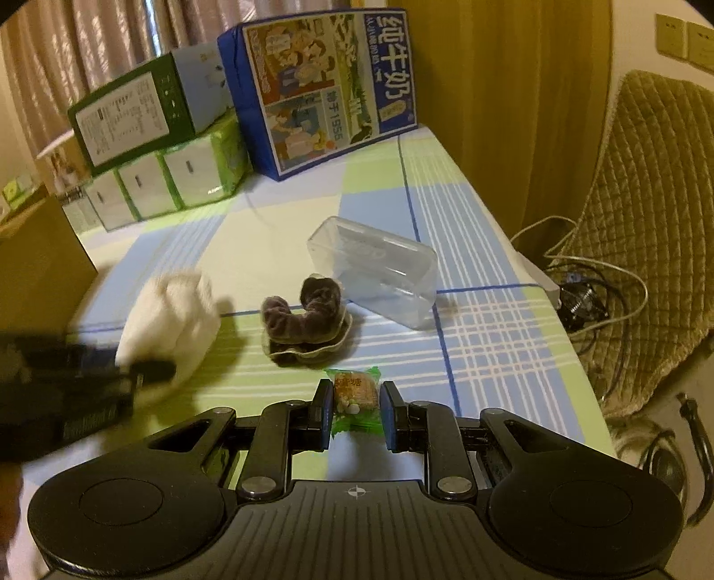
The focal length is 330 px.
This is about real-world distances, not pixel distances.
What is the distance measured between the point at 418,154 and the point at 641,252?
46.2cm

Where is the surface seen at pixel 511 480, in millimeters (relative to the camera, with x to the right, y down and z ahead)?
(31, 34, 55)

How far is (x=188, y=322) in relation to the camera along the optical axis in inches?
7.85

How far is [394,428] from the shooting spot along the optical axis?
94 millimetres

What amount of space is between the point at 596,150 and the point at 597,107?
0.378 ft

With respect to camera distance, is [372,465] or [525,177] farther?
[525,177]

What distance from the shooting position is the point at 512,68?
47.1cm

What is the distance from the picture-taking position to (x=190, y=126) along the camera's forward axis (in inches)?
13.46

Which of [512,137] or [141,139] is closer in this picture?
[141,139]

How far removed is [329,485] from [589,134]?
0.87 meters

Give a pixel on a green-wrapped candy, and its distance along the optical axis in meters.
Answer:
(355,397), 0.135 meters

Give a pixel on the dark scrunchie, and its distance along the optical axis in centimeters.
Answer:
(308,319), 20.8 centimeters

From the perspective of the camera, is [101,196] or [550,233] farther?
[550,233]

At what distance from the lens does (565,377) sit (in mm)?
183

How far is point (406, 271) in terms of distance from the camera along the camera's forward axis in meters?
0.21

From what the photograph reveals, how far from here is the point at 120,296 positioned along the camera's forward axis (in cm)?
30.7

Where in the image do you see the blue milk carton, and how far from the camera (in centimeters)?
(330, 85), 38.8 centimeters

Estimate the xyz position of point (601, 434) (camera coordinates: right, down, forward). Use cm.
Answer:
(14.7, 7.5, 15.0)

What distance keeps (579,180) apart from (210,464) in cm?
90.1

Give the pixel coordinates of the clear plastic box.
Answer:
[379,268]

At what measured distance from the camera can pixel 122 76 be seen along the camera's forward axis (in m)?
0.27
